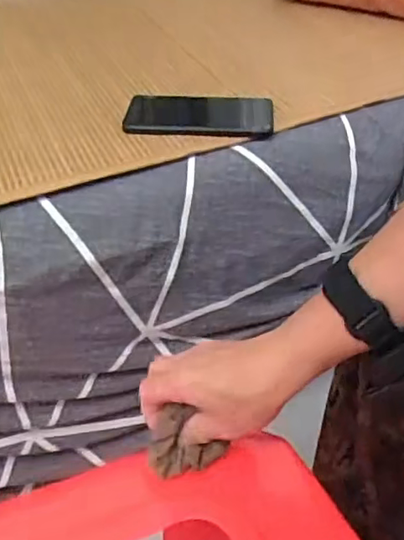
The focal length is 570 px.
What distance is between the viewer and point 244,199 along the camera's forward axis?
1.957ft

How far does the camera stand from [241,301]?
0.66m

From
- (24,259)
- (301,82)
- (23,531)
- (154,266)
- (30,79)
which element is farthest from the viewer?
(301,82)

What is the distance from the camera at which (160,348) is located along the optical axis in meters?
0.65

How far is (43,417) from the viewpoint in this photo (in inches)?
25.83

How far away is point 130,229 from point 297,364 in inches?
9.90

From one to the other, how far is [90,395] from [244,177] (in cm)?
28.9

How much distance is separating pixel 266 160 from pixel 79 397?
32.3 cm

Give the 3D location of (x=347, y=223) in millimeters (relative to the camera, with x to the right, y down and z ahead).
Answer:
(166, -53, 639)

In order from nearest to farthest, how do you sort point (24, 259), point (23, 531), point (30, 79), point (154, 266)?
point (23, 531) < point (24, 259) < point (154, 266) < point (30, 79)

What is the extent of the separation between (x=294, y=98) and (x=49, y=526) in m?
0.65

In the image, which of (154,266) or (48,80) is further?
(48,80)

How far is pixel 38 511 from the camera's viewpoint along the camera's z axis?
1.406 ft

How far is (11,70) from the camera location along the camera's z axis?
28.28 inches

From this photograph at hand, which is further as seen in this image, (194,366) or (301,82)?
(301,82)

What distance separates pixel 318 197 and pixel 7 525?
15.91 inches

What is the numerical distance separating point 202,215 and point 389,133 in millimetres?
239

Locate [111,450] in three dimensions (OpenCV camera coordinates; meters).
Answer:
(-0.105, 0.210, 0.730)

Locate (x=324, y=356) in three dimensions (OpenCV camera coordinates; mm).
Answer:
(80, 55, 375)

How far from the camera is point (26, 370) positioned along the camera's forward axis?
60.6 cm

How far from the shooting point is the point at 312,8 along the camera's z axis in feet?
2.83

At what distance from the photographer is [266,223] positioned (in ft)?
2.01

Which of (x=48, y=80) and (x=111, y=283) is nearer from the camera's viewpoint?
(x=111, y=283)
